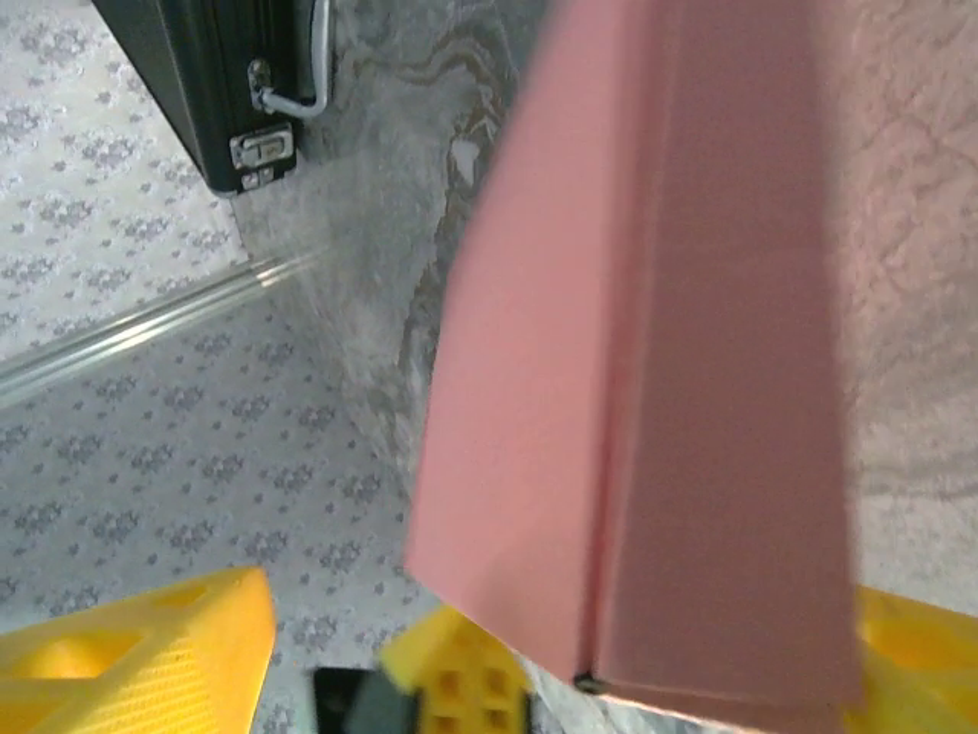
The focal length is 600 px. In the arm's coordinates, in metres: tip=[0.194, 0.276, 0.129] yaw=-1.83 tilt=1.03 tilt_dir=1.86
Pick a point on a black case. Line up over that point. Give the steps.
Black case: at (191, 49)
Where the gripper would land: (900, 291)
Offset right in the picture ≈ -0.318 m
Offset up in the picture ≈ -0.039 m (as if seen from straight overhead; perspective puts the point's pixel above the landing spot)
Picture right, in the arm's axes = (cos(yaw), sin(yaw)) = (cos(-1.83), sin(-1.83)) = (-0.256, -0.967)
Picture up, in the arm's axes = (-sin(yaw), cos(yaw)) = (0.967, -0.256)
Move = offset right × picture right + offset up × picture up = -0.318 × (-0.256, -0.967) + (-0.039) × (0.967, -0.256) = (0.044, 0.317) m
New position = tip + move = (0.194, 0.276) + (0.044, 0.317) = (0.238, 0.593) m
Distance to move = √(0.044² + 0.317²) = 0.320 m
Lined up to begin with (within 0.02 m)? 0.320 ≥ 0.02, so no
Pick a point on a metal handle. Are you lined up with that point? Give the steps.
Metal handle: at (266, 100)
Where the gripper would land: (900, 291)
Offset right in the picture ≈ -0.315 m
Offset up in the picture ≈ -0.073 m (as if seen from straight overhead; perspective puts the point's pixel above the landing spot)
Picture right, in the arm's axes = (cos(yaw), sin(yaw)) = (cos(-1.83), sin(-1.83)) = (-0.256, -0.967)
Picture up, in the arm's axes = (-sin(yaw), cos(yaw)) = (0.967, -0.256)
Move = offset right × picture right + offset up × picture up = -0.315 × (-0.256, -0.967) + (-0.073) × (0.967, -0.256) = (0.010, 0.323) m
New position = tip + move = (0.194, 0.276) + (0.010, 0.323) = (0.204, 0.599) m
Distance to move = √(0.010² + 0.323²) = 0.323 m
Lined up (within 0.02 m)? 0.323 ≥ 0.02, so no
